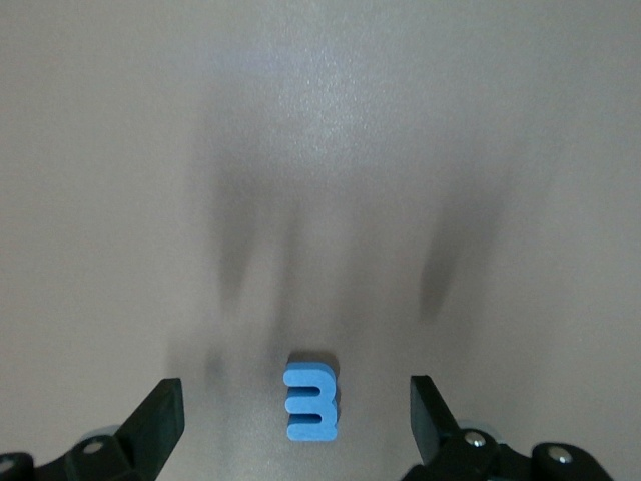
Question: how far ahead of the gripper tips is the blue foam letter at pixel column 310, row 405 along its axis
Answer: Looks like 0.5in.

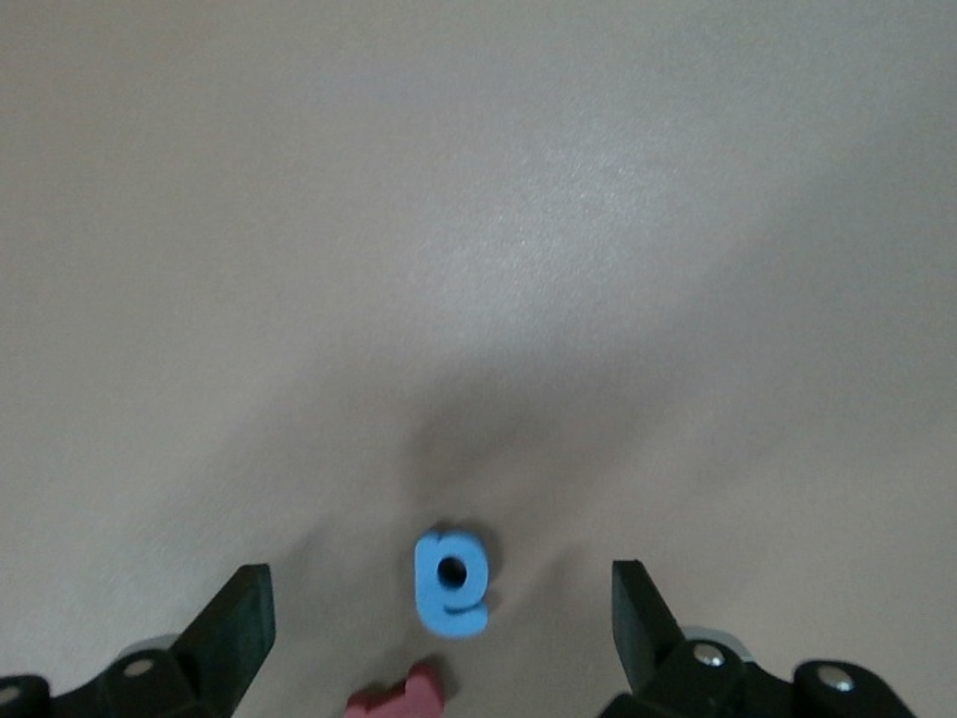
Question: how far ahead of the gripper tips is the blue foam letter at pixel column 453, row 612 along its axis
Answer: Looks like 0.9in.

